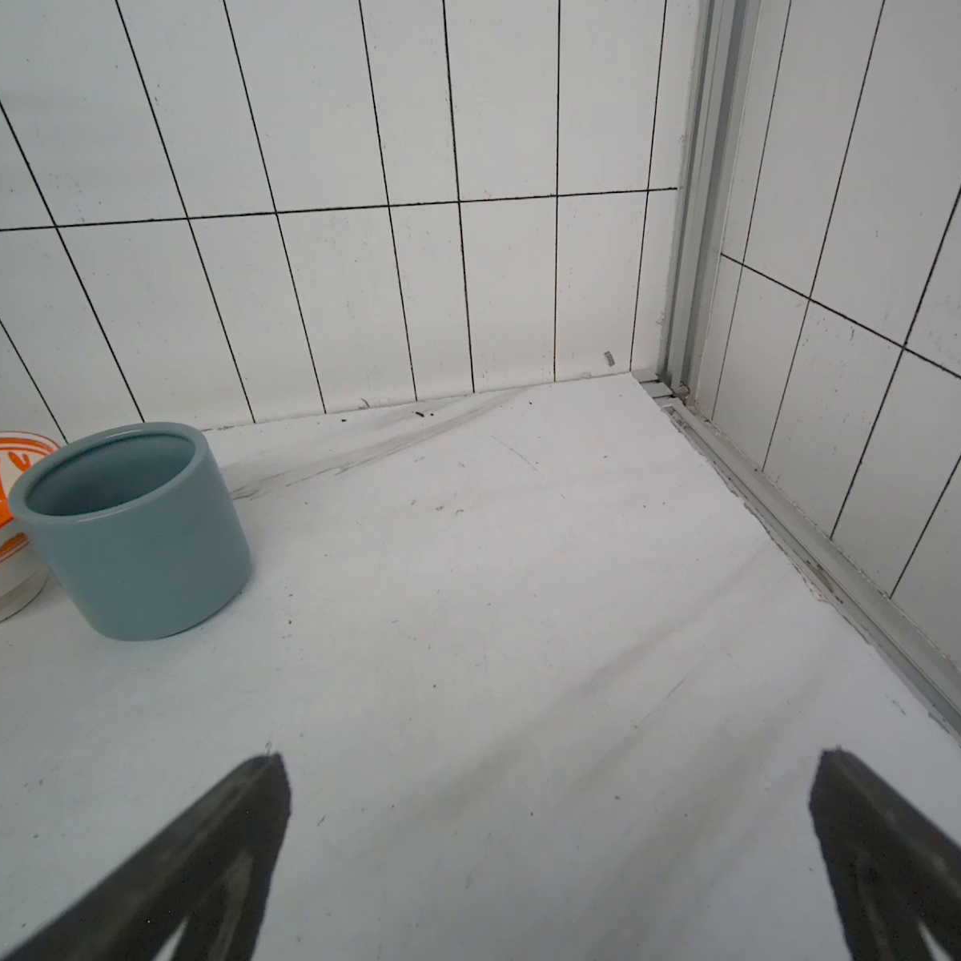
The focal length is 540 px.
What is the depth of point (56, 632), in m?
0.26
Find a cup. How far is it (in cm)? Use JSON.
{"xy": [114, 548], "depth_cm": 22.2}
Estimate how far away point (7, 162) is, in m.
0.33
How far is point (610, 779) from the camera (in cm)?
21.1
